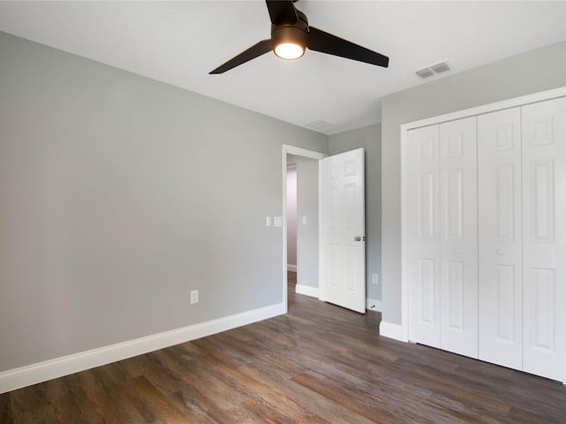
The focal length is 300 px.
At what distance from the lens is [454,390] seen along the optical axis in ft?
6.63

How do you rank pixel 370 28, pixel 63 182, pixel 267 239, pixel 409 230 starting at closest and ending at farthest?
pixel 370 28 → pixel 63 182 → pixel 409 230 → pixel 267 239

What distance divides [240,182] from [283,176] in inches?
25.6

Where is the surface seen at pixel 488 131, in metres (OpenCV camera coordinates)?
(1.72, -0.67, 2.41)

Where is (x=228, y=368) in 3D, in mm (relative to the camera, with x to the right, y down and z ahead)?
(-428, 1250, 2383)

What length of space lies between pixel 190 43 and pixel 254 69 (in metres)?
0.55

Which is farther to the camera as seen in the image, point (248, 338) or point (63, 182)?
point (248, 338)

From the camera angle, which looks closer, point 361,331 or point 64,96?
point 64,96

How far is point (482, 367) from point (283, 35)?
9.25 feet

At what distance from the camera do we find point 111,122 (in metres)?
2.57

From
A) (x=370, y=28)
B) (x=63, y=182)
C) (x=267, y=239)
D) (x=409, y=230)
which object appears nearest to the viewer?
(x=370, y=28)

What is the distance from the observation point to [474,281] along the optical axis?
247cm

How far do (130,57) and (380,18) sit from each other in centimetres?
193

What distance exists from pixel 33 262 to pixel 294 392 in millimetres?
2080

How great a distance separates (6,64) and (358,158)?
3388 millimetres

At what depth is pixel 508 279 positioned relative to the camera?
2.30 meters

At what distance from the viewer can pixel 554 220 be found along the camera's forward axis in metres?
2.11

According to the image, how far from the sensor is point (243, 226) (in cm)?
343

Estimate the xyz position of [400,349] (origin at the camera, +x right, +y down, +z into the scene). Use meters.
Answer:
(1.08, 1.27, 2.68)

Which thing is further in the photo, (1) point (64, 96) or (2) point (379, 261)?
(2) point (379, 261)

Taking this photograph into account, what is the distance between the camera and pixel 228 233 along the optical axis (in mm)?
3297

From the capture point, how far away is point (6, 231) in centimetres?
213

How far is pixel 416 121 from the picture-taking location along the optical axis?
2.83m
